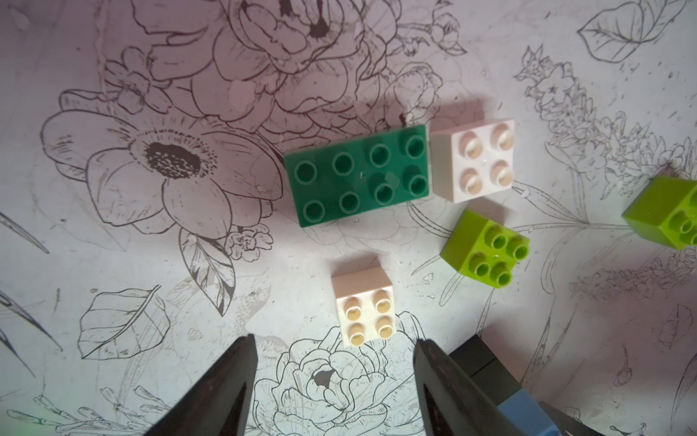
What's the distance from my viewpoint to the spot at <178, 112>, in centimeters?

~10.8 cm

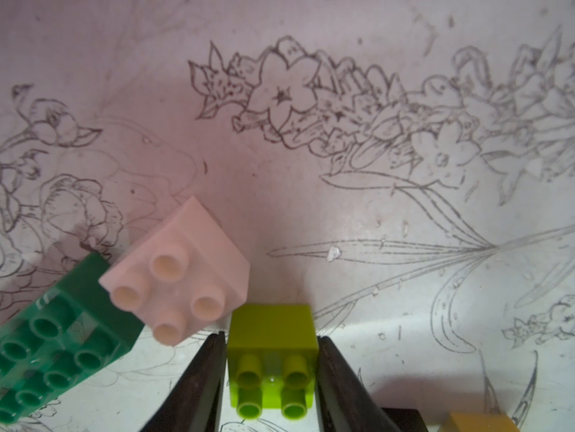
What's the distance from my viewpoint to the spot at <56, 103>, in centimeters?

~6.6 cm

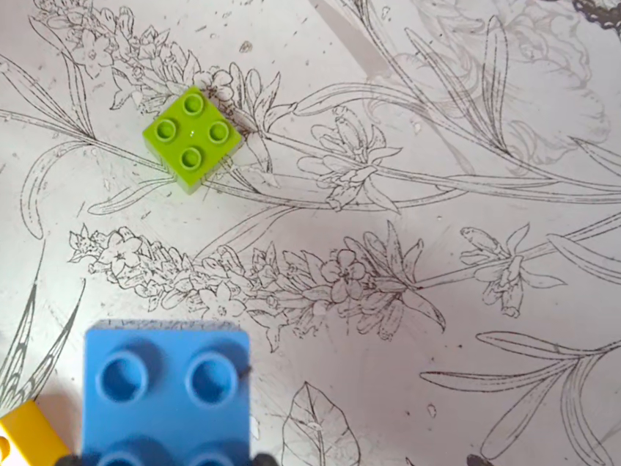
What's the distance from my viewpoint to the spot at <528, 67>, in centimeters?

~26.9 cm

